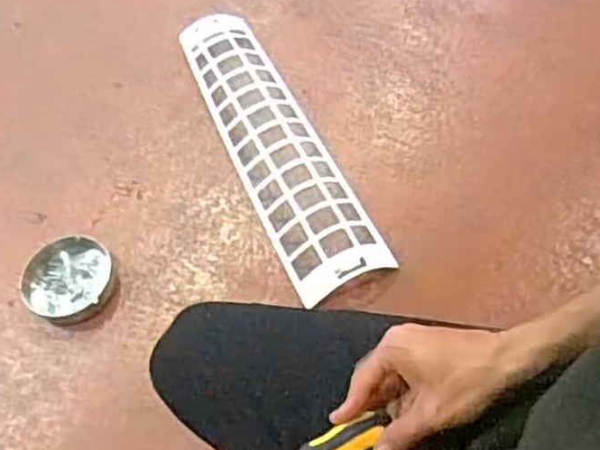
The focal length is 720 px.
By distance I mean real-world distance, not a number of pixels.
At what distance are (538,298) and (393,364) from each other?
1.545ft

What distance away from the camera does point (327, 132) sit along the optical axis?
3.505 ft

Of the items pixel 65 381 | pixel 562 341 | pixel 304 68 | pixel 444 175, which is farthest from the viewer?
pixel 304 68

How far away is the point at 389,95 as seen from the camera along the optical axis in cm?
109.6

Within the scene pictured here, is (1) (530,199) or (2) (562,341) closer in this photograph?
(2) (562,341)

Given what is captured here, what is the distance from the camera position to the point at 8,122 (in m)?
1.164

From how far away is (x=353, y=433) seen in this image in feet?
1.675

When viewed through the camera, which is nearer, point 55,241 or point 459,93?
point 55,241

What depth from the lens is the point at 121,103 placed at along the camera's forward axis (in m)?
1.155

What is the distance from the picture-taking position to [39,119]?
1.156 m

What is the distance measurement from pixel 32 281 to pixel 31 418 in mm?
179

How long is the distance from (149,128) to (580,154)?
63.6 cm

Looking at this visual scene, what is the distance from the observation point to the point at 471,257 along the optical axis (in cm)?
94.2

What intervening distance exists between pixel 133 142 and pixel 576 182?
64.7 cm

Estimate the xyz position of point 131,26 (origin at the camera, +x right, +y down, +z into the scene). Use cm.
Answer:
(-28.4, -33.4, 124.7)

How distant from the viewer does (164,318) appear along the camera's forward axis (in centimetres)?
93.8

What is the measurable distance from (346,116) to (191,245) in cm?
30.0

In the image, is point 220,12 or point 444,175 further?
point 220,12

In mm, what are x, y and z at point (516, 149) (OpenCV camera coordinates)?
(307, -108, 1018)

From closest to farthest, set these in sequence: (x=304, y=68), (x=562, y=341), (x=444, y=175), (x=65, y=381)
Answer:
(x=562, y=341), (x=65, y=381), (x=444, y=175), (x=304, y=68)

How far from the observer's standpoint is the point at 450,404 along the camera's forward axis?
0.475 meters

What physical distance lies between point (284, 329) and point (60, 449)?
0.380 metres

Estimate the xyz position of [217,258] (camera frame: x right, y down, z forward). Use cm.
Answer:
(-11.1, 4.5, 98.6)
